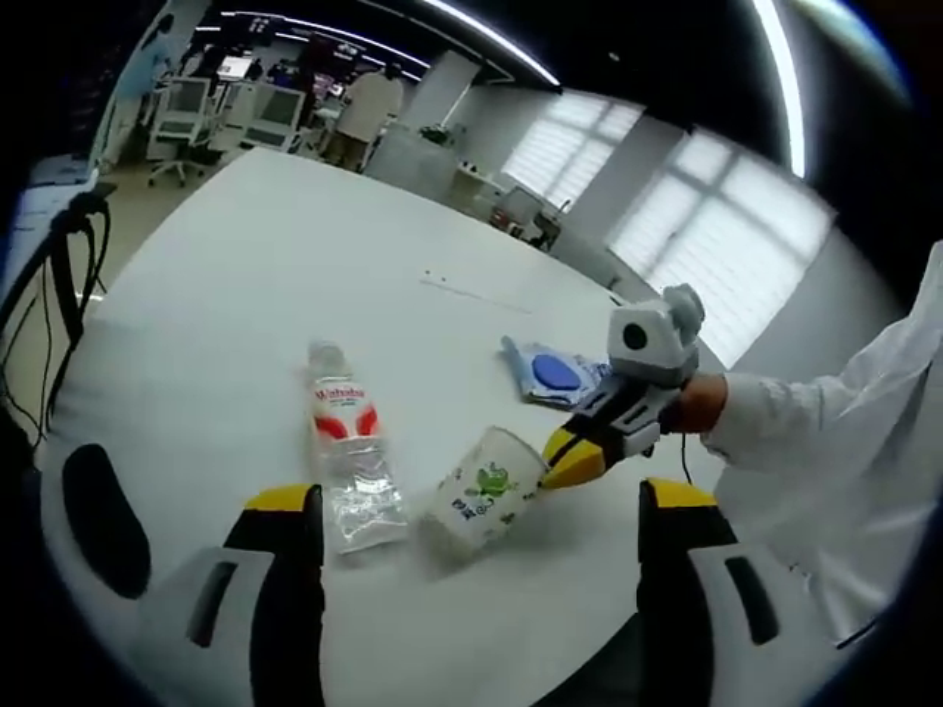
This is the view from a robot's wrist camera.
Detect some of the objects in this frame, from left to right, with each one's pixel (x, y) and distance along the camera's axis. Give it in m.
- clear plastic water bottle: [364, 508], 0.180 m
- blue wet wipes pack: [544, 374], 0.474 m

